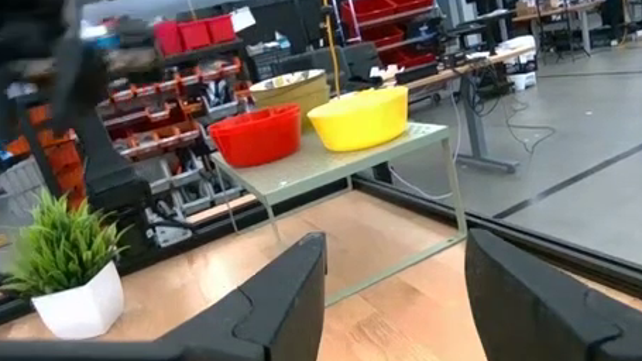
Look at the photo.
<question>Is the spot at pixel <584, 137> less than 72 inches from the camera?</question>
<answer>No</answer>
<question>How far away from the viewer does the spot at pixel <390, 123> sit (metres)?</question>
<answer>0.491 metres or so.</answer>
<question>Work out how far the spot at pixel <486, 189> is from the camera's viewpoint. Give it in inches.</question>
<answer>Approximately 100.7 inches.</answer>
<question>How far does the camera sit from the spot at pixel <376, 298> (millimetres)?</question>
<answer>Maybe 465 millimetres.</answer>
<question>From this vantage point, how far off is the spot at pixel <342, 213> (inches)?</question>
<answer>It's about 28.0 inches away.</answer>
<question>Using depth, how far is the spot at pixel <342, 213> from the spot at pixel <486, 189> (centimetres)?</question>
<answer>roughly 205.7 centimetres</answer>
